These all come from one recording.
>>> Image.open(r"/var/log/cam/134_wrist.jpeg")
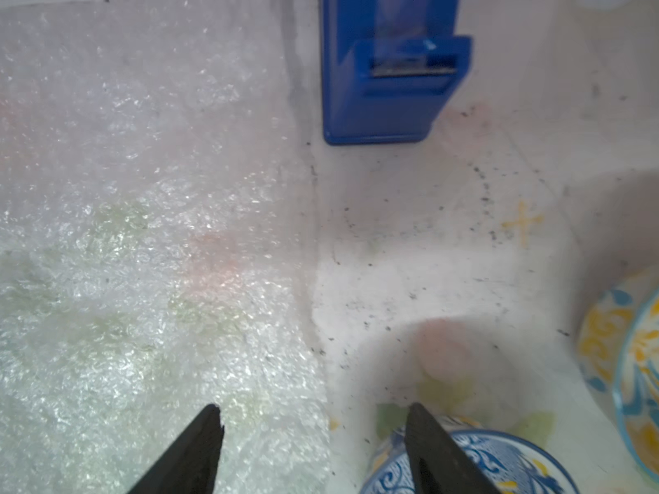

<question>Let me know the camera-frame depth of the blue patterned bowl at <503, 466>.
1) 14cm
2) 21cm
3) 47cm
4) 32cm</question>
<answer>1</answer>
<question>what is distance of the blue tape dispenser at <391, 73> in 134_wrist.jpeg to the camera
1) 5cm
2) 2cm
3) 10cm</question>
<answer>3</answer>
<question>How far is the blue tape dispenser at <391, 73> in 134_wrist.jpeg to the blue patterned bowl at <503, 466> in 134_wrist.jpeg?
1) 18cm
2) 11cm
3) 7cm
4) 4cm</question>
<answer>1</answer>
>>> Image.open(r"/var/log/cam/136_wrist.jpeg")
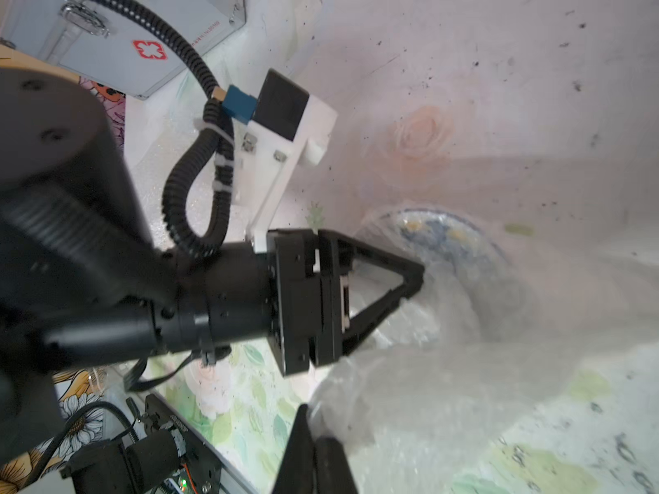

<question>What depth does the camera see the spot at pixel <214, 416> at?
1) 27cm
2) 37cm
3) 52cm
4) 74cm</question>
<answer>2</answer>
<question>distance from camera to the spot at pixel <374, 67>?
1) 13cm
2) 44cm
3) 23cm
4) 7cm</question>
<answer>3</answer>
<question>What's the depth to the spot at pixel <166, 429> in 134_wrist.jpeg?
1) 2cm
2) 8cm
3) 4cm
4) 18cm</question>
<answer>4</answer>
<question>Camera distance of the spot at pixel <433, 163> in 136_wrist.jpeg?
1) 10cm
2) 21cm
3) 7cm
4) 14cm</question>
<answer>2</answer>
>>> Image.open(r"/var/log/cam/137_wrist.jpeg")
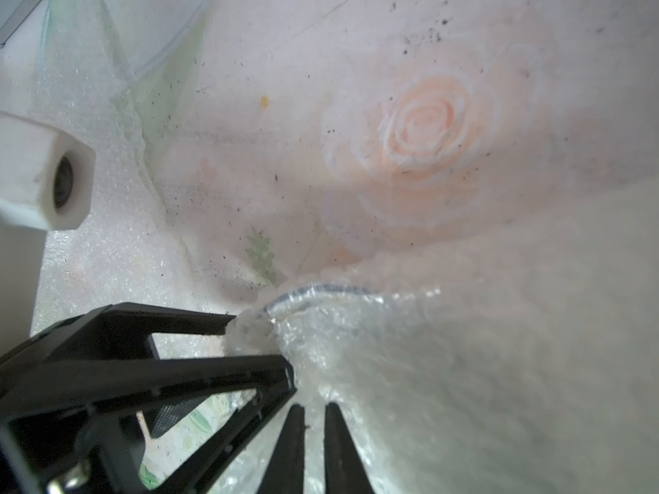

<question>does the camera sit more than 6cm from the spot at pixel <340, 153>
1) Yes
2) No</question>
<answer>1</answer>
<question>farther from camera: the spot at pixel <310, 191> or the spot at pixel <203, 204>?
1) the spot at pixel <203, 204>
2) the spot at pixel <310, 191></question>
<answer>1</answer>
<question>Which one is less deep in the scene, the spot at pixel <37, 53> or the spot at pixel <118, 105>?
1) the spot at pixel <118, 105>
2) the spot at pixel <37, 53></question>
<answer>1</answer>
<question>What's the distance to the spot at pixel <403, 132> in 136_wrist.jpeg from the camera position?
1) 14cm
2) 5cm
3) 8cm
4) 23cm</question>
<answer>4</answer>
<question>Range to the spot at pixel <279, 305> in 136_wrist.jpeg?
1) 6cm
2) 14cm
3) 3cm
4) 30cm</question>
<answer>2</answer>
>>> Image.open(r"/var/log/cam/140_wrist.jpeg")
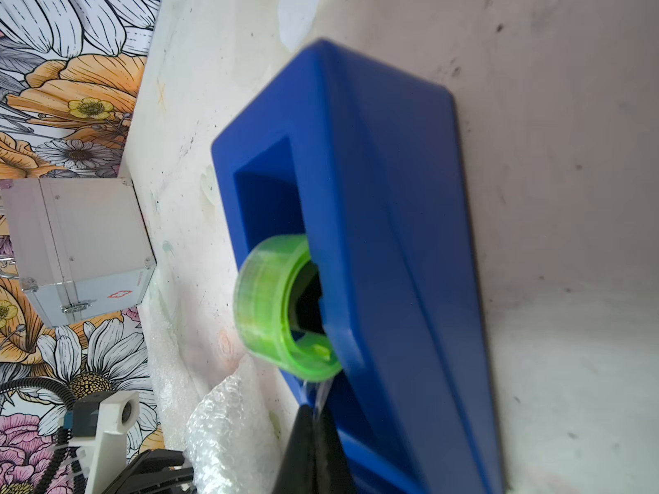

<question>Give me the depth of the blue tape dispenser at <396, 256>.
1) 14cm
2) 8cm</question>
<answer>2</answer>
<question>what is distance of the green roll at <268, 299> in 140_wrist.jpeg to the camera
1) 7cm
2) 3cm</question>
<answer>1</answer>
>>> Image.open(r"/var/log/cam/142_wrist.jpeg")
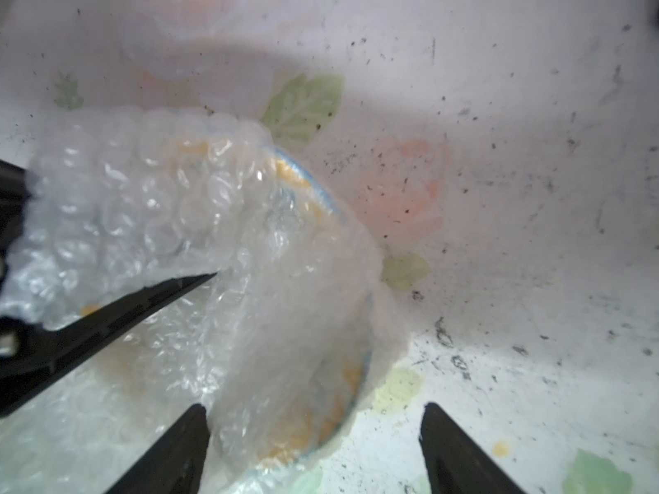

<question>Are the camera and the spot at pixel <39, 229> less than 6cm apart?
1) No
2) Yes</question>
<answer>1</answer>
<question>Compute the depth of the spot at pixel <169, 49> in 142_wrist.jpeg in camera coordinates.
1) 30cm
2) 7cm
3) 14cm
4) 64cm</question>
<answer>3</answer>
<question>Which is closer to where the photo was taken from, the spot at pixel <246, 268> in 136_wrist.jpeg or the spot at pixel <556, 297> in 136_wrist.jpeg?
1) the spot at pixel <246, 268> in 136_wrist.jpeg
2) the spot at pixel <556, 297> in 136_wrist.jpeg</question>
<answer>1</answer>
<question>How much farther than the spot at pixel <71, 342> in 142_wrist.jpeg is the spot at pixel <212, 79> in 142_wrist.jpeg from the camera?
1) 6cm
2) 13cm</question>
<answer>1</answer>
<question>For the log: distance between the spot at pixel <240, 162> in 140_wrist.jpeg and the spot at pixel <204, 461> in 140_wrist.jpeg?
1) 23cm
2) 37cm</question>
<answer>1</answer>
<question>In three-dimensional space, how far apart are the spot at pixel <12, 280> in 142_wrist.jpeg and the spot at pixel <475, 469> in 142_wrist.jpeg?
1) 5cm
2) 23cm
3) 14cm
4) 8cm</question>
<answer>3</answer>
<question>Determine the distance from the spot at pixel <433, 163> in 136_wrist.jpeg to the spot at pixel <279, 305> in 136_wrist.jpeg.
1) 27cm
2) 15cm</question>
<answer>2</answer>
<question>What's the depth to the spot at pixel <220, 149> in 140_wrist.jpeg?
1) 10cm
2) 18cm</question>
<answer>1</answer>
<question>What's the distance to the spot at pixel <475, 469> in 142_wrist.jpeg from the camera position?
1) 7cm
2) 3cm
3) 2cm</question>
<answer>1</answer>
